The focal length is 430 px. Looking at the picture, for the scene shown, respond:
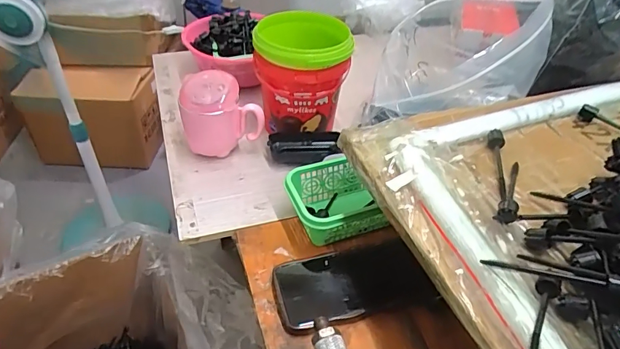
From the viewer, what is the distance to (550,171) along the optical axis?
1.303ft

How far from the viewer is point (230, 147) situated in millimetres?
606

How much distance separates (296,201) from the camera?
476 mm

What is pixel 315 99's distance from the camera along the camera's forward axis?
1.912 feet

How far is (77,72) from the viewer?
1.530 metres

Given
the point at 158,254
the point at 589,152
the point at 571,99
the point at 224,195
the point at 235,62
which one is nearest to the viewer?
the point at 589,152

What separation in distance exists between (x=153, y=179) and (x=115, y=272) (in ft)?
2.879

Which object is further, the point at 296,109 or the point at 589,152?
the point at 296,109

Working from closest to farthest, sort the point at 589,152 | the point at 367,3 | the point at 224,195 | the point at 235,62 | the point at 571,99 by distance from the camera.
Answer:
the point at 589,152 → the point at 571,99 → the point at 224,195 → the point at 235,62 → the point at 367,3

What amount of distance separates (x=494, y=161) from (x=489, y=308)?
0.173 m

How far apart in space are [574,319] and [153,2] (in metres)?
1.633

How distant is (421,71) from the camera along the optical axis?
2.298ft

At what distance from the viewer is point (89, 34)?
100.2 centimetres

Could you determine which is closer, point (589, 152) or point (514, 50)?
point (589, 152)

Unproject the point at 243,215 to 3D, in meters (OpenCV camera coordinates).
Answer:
(-0.082, 0.050, 0.530)

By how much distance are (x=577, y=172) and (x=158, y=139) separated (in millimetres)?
1503

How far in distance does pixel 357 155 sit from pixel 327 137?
0.216 m

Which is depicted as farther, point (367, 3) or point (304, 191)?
point (367, 3)

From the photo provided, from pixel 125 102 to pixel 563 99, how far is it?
55.92 inches

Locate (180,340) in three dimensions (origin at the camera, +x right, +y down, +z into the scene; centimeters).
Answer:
(-22.4, 28.8, 74.5)

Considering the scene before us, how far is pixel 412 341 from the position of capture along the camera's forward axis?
1.360ft

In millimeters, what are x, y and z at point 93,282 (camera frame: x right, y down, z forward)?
(-402, 201, 797)

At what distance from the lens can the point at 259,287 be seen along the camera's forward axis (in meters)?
0.450
